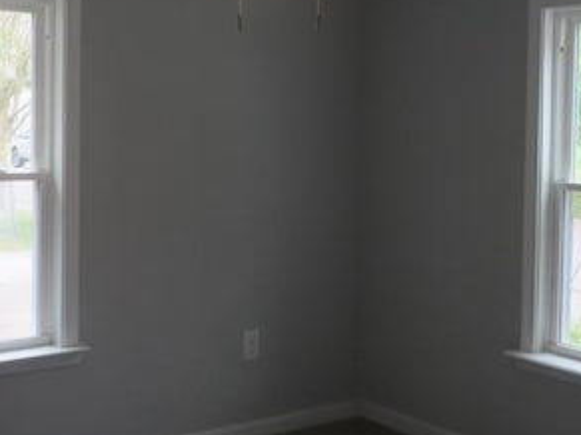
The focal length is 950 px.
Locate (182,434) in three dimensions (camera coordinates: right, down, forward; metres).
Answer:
(-0.51, 1.01, 4.45)

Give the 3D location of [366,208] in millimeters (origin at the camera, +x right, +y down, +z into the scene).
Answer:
(395, -48, 4992)

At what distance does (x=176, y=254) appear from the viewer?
14.3ft

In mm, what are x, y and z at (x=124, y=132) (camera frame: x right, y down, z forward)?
(-728, -372, 4115)

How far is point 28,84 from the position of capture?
3.97m

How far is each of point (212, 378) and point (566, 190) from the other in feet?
6.01

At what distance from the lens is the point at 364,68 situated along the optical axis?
4923 mm

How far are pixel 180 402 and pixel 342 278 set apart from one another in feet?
3.61

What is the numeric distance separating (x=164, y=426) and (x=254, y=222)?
1.05m

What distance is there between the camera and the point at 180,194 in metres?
4.33

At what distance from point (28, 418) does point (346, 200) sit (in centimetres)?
194

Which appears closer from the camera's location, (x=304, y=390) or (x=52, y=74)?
(x=52, y=74)

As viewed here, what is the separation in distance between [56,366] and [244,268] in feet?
3.42

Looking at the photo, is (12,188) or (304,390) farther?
(304,390)

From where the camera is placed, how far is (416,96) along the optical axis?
4.67 metres

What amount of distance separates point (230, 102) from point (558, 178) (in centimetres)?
151

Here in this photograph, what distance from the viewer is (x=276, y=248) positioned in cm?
471

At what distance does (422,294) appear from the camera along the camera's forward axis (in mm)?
4720

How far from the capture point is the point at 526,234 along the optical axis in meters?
4.18

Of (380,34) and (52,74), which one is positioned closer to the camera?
(52,74)

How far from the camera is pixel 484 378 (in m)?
4.43
